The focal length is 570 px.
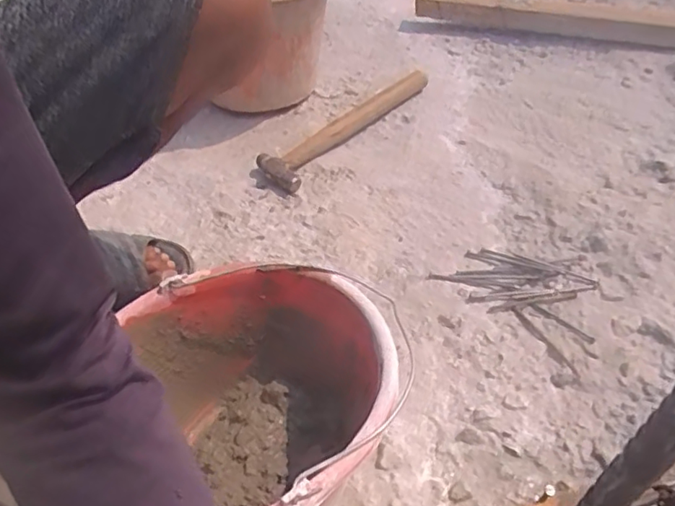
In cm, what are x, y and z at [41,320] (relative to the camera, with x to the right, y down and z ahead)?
(-14.0, 3.2, 26.5)

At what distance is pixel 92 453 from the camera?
284 mm

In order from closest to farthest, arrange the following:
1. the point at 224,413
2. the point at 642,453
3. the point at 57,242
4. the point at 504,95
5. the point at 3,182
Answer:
the point at 642,453 < the point at 3,182 < the point at 57,242 < the point at 224,413 < the point at 504,95

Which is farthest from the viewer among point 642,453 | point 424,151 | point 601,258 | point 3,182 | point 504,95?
point 504,95

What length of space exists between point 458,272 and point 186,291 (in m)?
0.36

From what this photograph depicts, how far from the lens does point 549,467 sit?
1.762 feet

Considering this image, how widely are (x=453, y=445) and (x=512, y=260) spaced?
260 mm

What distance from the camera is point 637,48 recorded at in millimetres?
1049

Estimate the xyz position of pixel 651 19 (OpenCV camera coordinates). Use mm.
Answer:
(597, -444, 1101)

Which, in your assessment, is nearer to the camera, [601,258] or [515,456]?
[515,456]

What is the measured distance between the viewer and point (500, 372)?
607 millimetres

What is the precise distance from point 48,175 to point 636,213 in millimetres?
730

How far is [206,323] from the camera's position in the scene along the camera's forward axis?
20.87 inches

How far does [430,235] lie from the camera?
30.31 inches

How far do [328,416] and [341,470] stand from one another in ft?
0.62

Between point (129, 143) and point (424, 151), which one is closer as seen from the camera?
point (129, 143)

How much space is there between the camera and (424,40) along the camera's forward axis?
1174mm

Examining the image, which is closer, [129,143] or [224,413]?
[129,143]

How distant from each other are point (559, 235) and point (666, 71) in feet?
1.62

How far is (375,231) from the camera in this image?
777mm

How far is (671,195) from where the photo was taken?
79.1cm

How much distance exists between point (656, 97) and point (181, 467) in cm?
97.8

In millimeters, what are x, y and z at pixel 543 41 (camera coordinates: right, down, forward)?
(397, -408, 1115)
